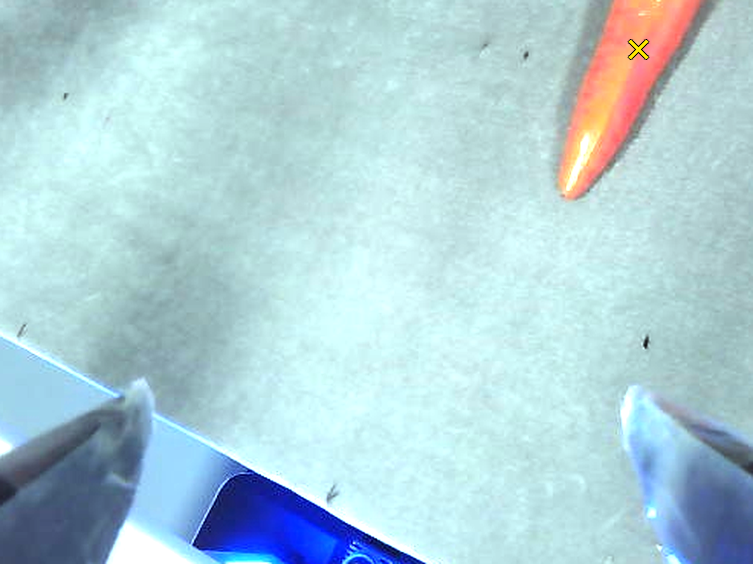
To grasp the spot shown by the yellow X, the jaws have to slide right.
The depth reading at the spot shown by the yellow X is 32.2 centimetres.
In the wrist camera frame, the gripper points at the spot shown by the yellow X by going up.
